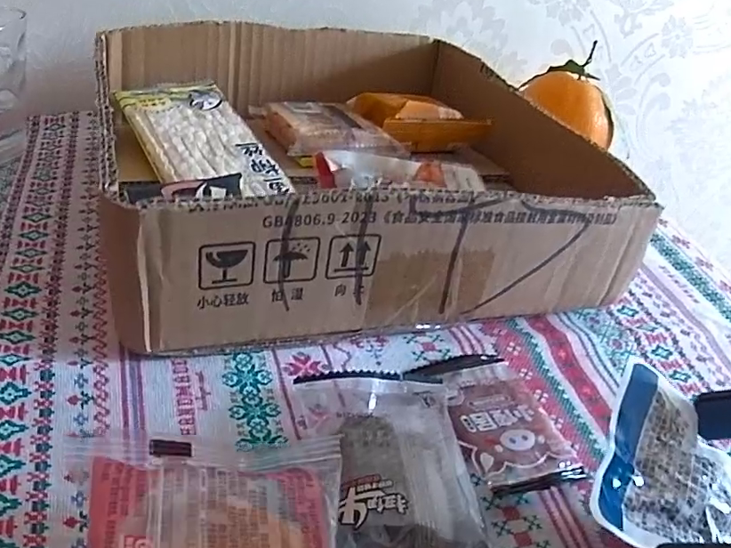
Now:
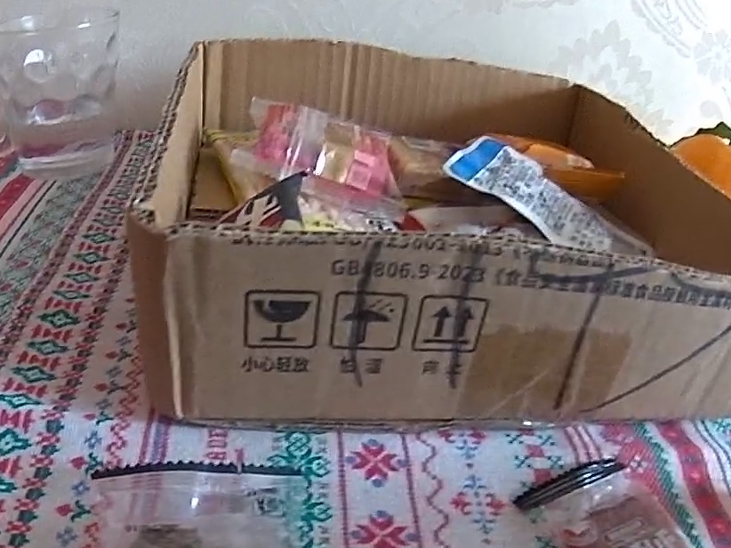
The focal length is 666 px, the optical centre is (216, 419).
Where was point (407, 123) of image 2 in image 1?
[287, 87]
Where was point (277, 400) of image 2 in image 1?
[225, 329]
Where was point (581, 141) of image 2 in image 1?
[441, 90]
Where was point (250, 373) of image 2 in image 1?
[204, 309]
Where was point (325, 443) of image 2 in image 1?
[264, 359]
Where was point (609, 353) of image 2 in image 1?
[478, 266]
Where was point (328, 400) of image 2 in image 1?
[264, 324]
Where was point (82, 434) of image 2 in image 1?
[70, 377]
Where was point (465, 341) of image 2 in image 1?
[365, 267]
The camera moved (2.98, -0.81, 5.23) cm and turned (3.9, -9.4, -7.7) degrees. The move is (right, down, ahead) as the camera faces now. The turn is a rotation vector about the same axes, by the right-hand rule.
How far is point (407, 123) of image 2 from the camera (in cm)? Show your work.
Match in image 1: (287, 87)
Lens distortion: too large to triangulate
Depth by eye ≈ 36.7 cm
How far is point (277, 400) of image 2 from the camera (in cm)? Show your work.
Match in image 1: (225, 329)
Lens distortion: small
With the camera's turn undone = (225, 329) rotated by (-3.9, 9.4, 7.7) degrees = (344, 383)
Parallax in x = 344 - 277 = 67 px
Pixels from centre = 344 - 216 = 128 px
Depth = (focal length × move right - pixels from centre × move ahead) / parallax = (666 × 2.98 - 128 × 5.23) / 67 = (1984.68 - 669.44) / 67 = 1315.24 / 67 = 19.6 cm
